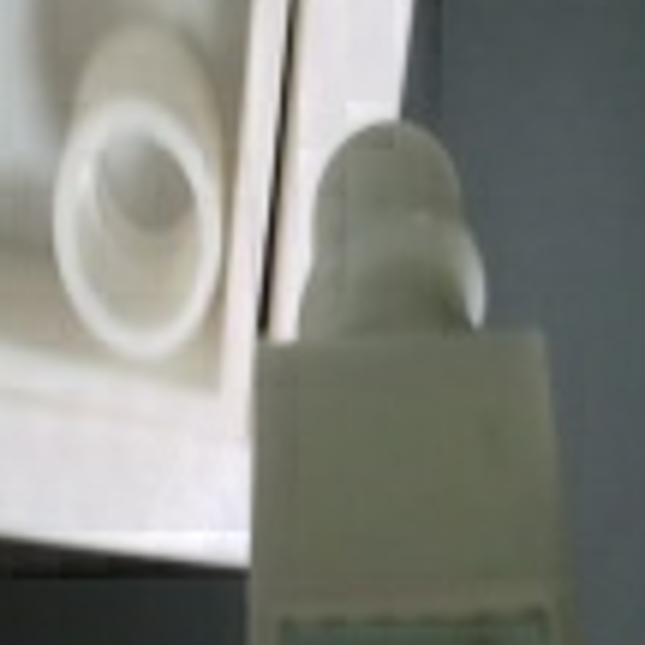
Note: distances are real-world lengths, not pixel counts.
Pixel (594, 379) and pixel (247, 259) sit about 0.099 m from each other.
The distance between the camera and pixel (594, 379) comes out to 0.241 m.
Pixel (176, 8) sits 0.207 m from the camera.
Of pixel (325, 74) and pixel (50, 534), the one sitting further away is pixel (50, 534).
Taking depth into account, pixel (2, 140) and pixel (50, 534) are 0.050 m apart.
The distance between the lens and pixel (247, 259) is 0.193 m.
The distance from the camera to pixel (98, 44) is 0.206 m.
